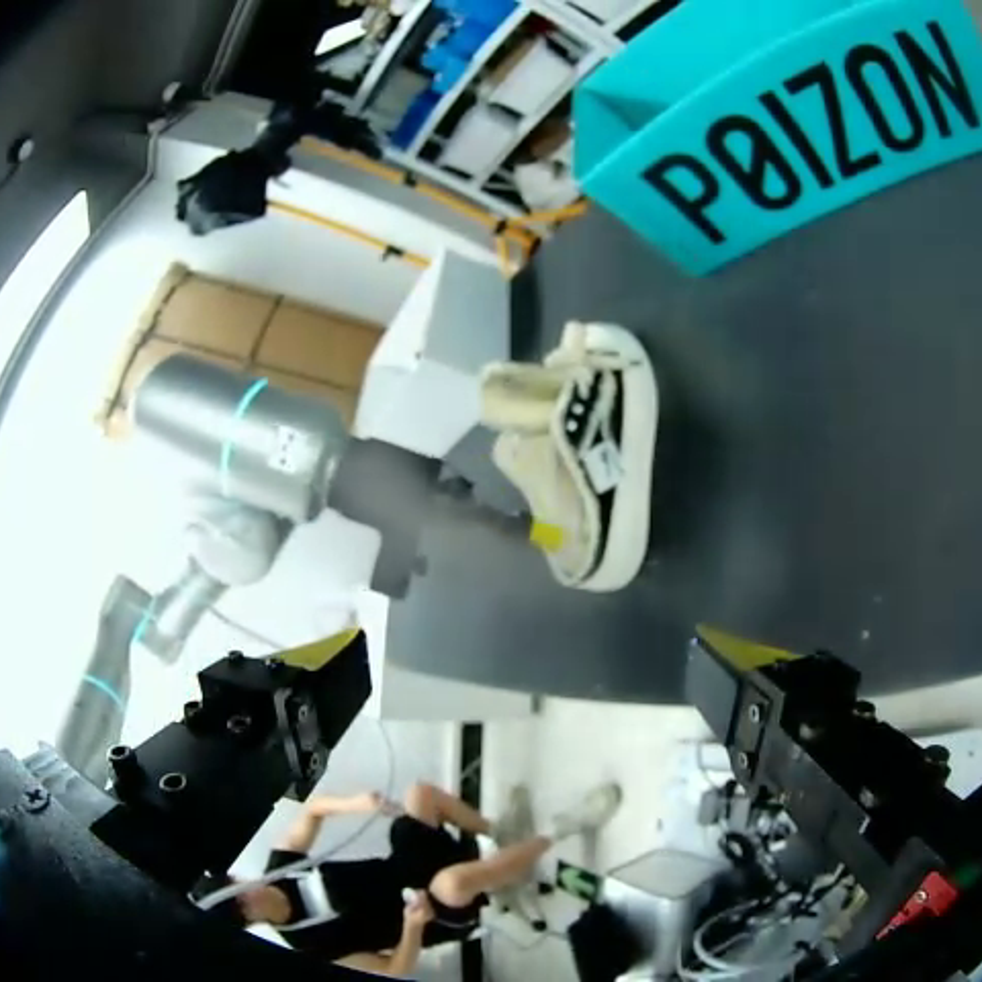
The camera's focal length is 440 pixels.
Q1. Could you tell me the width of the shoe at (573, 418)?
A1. 0.136 m

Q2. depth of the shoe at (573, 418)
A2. 0.331 m

